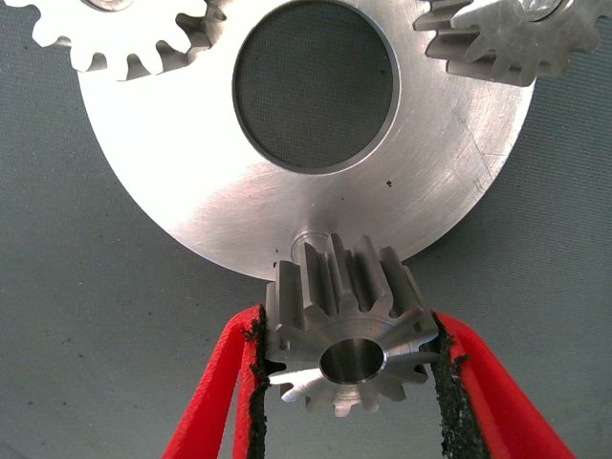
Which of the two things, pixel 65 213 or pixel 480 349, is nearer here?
pixel 480 349

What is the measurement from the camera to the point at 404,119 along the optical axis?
0.12m

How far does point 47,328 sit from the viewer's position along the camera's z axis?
148 mm

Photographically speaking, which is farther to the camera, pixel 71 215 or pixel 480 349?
pixel 71 215

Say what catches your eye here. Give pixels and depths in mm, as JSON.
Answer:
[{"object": "disc", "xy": [220, 192], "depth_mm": 123}]

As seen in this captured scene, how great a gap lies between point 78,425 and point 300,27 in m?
0.20

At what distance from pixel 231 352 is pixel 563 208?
0.14 m

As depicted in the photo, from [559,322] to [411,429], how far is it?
0.09 metres

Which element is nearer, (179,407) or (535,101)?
(535,101)

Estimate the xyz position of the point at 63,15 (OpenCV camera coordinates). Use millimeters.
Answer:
(-50, -44, 74)

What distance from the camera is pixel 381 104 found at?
12.1 cm

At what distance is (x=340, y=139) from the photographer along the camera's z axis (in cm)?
12.4

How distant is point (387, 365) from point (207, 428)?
0.04 meters

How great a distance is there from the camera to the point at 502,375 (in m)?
0.07

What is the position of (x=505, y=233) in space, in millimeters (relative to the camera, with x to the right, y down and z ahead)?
(77, 0, 148)

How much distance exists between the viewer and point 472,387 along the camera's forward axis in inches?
2.78

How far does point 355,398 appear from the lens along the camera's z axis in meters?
0.09

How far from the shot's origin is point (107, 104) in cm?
10.7
